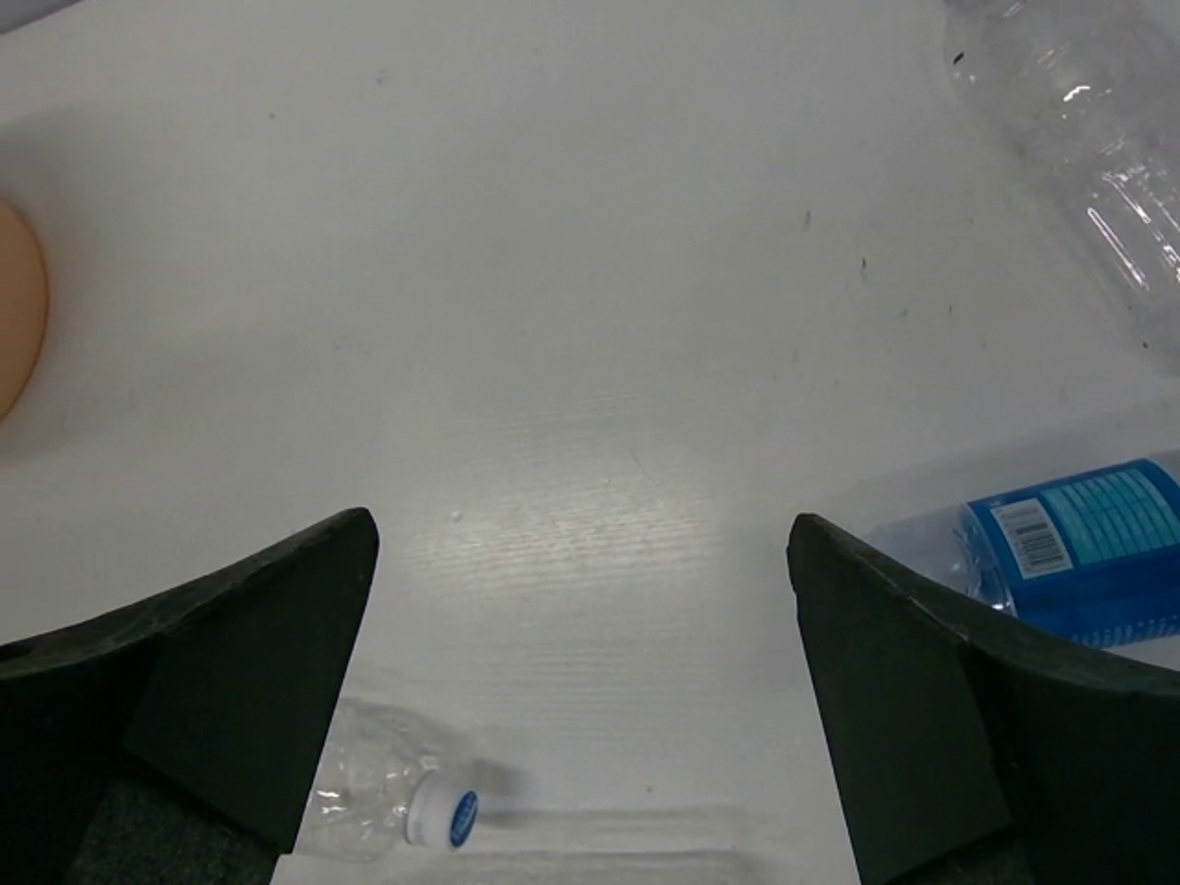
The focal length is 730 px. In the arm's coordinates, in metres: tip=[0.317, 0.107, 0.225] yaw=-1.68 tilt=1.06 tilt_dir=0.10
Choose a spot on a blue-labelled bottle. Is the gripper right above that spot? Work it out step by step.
Blue-labelled bottle: at (1079, 535)
Spot straight below the gripper: (744, 541)
Error right in the picture ≈ 0.125 m
Error up in the picture ≈ 0.001 m
Picture right, in the arm's axes = (cos(yaw), sin(yaw)) = (cos(-1.68), sin(-1.68)) = (-0.109, -0.994)
Picture up, in the arm's axes = (-sin(yaw), cos(yaw)) = (0.994, -0.109)
Move = error right × picture right + error up × picture up = 0.125 × (-0.109, -0.994) + 0.001 × (0.994, -0.109) = (-0.013, -0.124) m
New position = tip + move = (0.317, 0.107) + (-0.013, -0.124) = (0.304, -0.017) m
Distance to move = √((-0.013)² + (-0.124)²) = 0.125 m
Lined up (within 0.02 m)? 0.125 ≥ 0.02, so no
